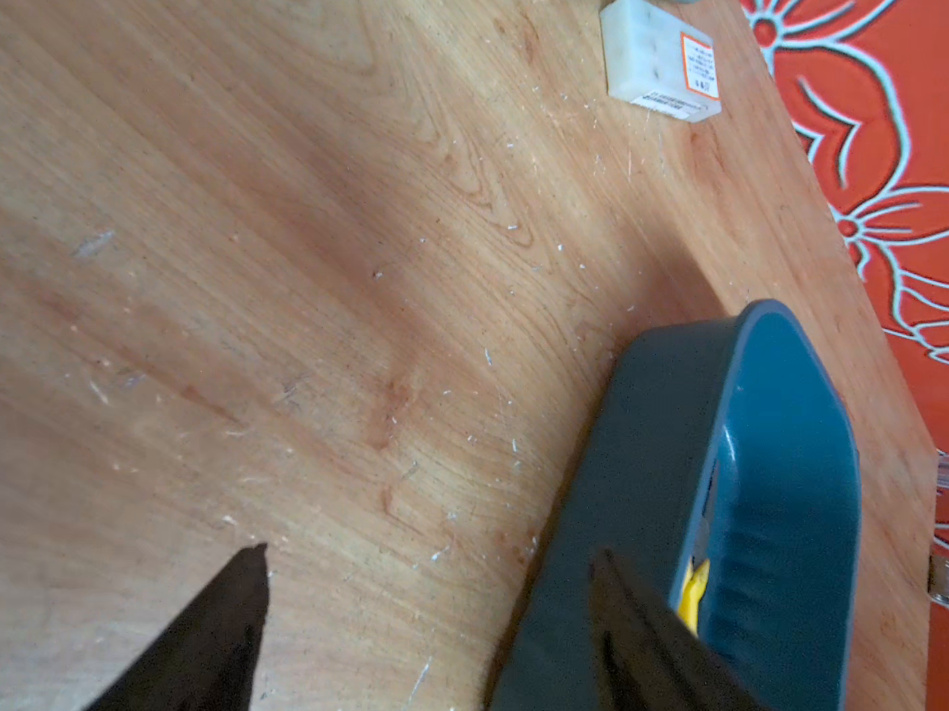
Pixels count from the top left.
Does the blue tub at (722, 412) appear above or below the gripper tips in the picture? The blue tub at (722, 412) appears above the gripper tips in the picture.
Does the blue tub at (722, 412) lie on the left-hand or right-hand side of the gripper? From what I can see, right.
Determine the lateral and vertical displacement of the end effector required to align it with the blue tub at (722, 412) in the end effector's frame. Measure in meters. Go 0.117 meters right and 0.024 meters down.
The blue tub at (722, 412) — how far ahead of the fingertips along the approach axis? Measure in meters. Looks like 0.078 meters.
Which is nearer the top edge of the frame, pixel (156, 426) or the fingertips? Pixel (156, 426) is nearer the top of the frame than the fingertips.
